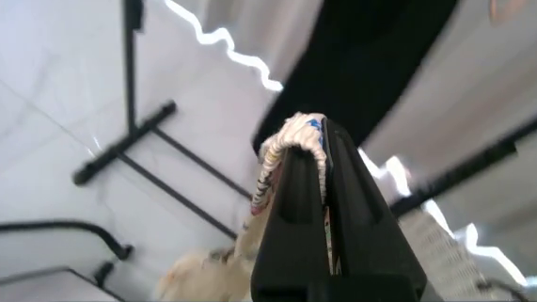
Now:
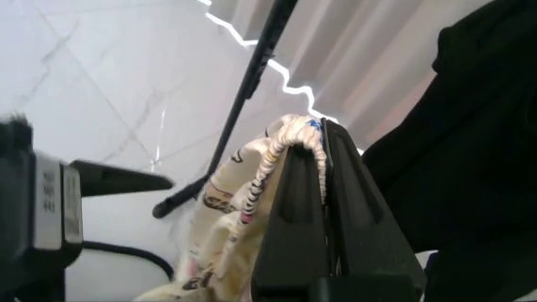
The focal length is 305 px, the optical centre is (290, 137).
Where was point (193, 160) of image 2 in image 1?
[110, 121]
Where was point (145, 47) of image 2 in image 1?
[25, 5]
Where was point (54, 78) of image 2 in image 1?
out of view
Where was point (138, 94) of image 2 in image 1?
[29, 59]
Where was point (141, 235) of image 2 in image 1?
[63, 206]
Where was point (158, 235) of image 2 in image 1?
[84, 202]
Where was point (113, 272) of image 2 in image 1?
[36, 249]
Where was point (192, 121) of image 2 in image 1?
[102, 81]
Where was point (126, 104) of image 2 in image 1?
[15, 72]
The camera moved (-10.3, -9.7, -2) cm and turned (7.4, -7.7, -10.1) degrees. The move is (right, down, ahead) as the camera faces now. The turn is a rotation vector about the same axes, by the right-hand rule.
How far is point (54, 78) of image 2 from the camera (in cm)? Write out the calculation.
In image 1: out of view, so can't triangulate
Depth ≈ 107.9 cm
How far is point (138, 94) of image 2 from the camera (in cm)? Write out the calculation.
In image 1: (29, 59)
Lens distortion: too large to triangulate
Depth ≈ 117.9 cm
